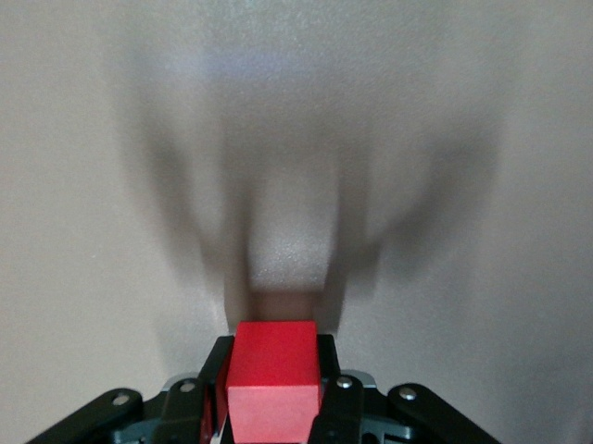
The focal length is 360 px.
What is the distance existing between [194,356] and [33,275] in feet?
0.272

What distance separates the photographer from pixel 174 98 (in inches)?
5.13

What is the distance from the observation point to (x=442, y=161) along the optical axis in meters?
0.137

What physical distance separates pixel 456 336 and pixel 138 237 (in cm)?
15.2

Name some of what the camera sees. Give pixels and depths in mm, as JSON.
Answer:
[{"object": "red cube", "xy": [273, 376], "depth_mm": 136}]

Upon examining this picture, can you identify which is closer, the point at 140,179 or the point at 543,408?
the point at 140,179

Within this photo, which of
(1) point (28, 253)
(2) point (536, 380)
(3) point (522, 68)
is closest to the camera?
(3) point (522, 68)

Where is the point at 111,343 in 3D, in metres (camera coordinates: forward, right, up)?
(0.177, -0.093, -0.060)

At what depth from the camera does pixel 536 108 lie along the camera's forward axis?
128mm

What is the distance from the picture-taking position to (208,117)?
0.435 feet

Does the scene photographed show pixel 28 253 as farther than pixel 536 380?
No

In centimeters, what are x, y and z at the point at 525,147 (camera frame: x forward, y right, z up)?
(13.4, 8.6, 2.9)

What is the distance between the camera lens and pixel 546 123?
0.427 feet

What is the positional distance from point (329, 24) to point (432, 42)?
0.035 m

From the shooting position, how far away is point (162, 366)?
0.598 ft

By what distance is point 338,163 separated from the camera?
13.8 centimetres

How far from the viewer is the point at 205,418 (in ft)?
0.338

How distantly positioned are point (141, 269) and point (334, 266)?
8.6 centimetres
